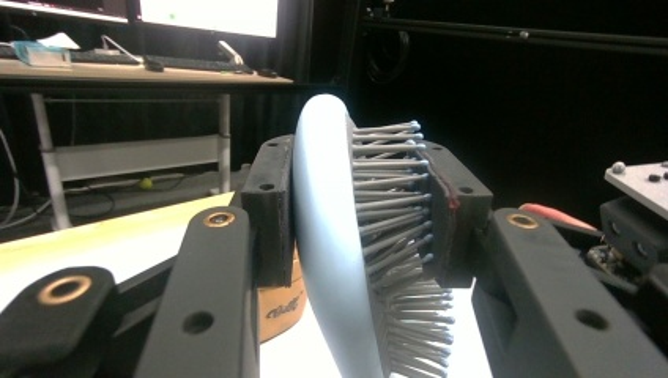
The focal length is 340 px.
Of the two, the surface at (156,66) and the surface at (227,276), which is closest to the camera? surface at (227,276)
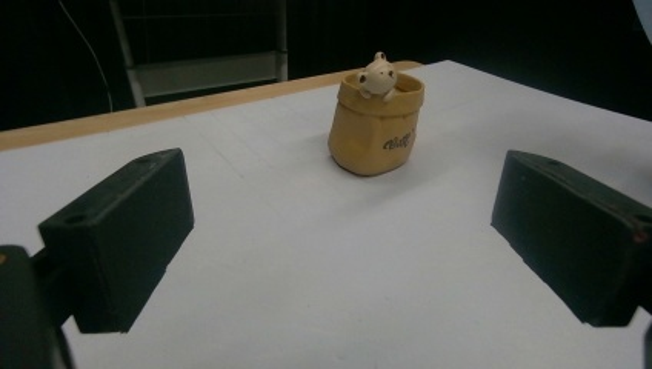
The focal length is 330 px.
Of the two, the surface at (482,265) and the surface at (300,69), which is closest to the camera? surface at (482,265)
